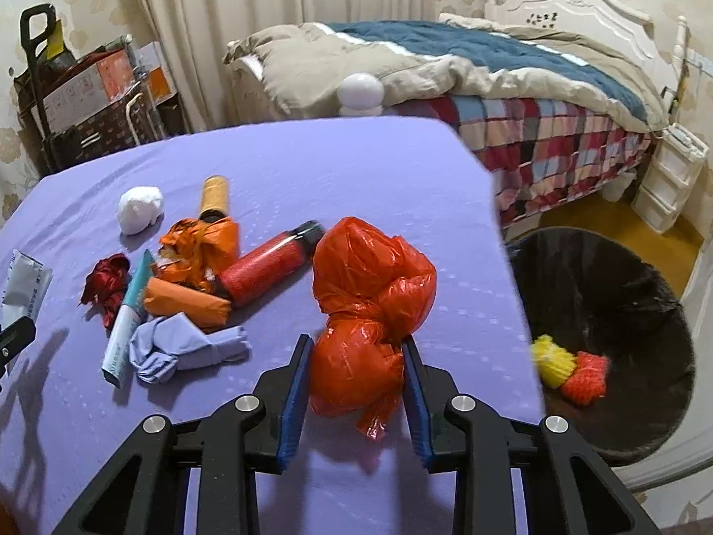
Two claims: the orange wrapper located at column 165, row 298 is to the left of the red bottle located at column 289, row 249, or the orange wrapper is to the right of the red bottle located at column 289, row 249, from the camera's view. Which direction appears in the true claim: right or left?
left
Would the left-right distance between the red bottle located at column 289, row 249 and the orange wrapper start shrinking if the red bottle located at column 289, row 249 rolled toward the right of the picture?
no
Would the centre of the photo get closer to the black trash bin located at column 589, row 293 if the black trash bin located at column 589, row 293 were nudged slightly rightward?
no
